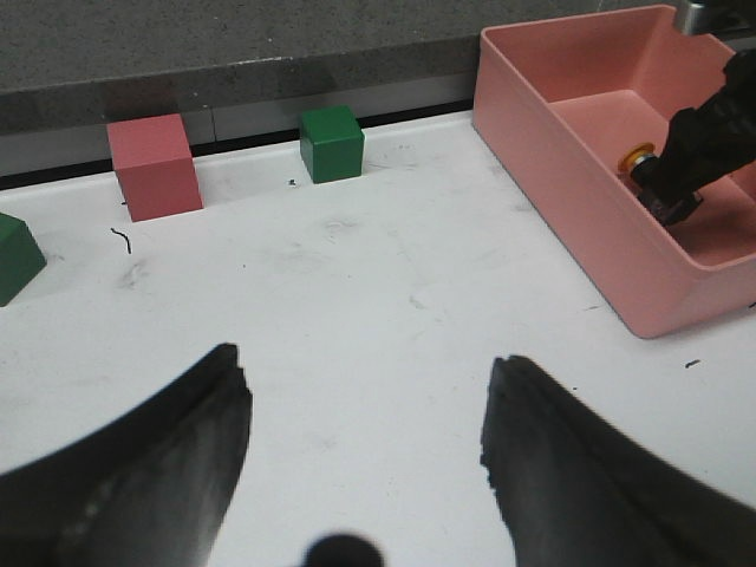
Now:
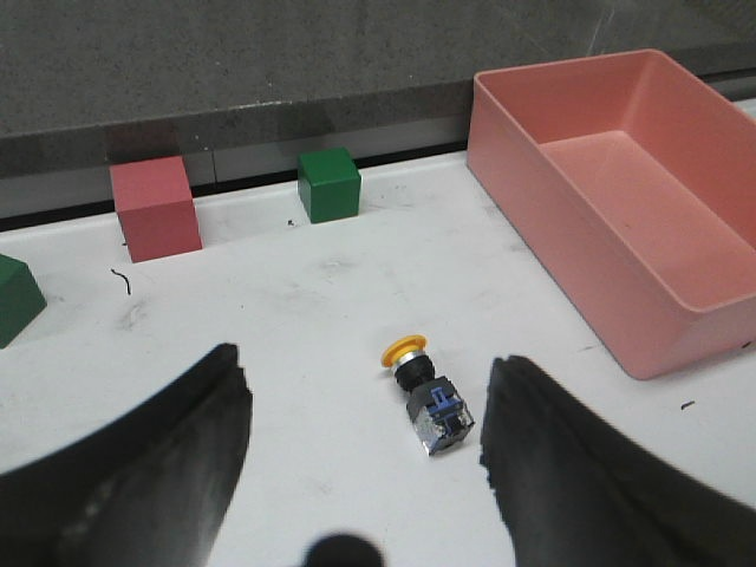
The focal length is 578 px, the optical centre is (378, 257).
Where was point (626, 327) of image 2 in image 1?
[632, 286]
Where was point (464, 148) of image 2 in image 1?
[470, 107]
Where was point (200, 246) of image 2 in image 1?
[200, 205]
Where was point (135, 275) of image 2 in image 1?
[135, 234]
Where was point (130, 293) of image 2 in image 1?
[130, 252]
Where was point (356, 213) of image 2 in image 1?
[359, 173]
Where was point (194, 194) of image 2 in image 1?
[193, 153]
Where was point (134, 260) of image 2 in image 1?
[133, 219]
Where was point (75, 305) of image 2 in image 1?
[75, 264]
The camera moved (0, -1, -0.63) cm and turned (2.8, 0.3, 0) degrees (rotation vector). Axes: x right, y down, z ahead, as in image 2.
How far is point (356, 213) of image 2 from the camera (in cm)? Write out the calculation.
In image 1: (359, 173)
Lens distortion: small
With the camera's turn undone = (359, 173) rotated by (-2.8, -0.3, 0) degrees = (356, 202)
Disparity in y = 202 - 213 = -11 px
Pixels from centre = 202 - 257 = -55 px
Depth = (focal length × move down - pixels from centre × move ahead) / disparity = (578 × (-1) - (-55) × (-0.63)) / (-11) = (-578 - 34.65) / (-11) = -612.65 / (-11) = 55.7 cm
